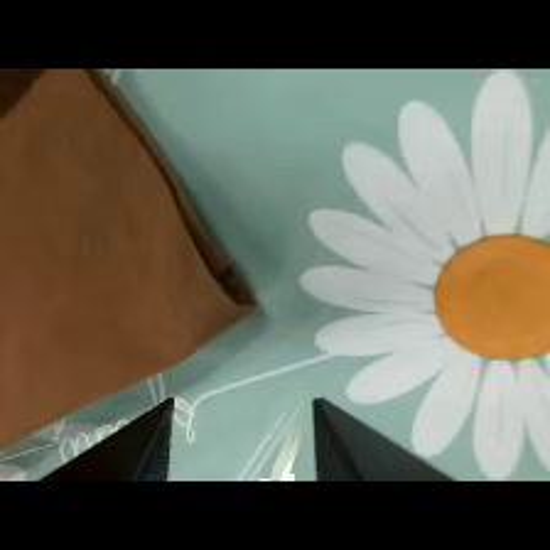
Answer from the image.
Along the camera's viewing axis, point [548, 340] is 17.5 centimetres out.
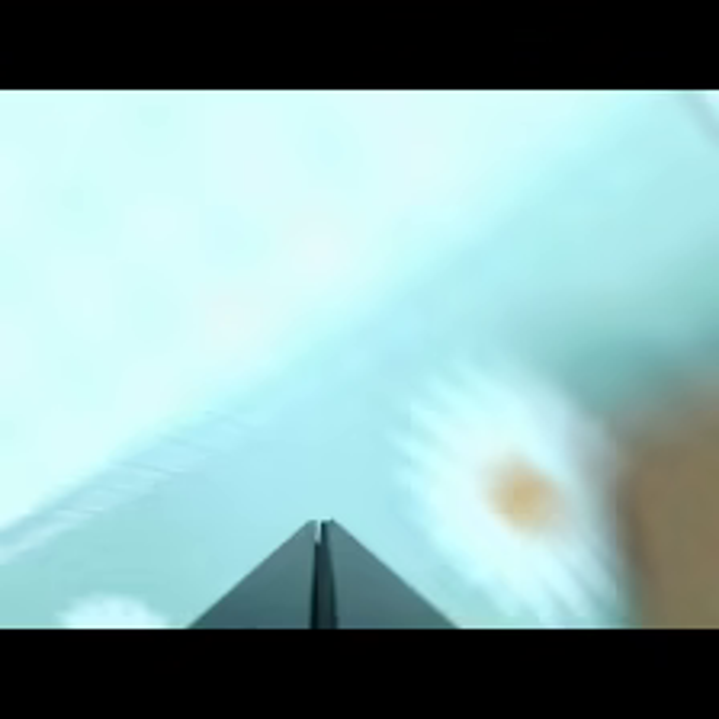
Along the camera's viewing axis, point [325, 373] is 46.0 centimetres out.
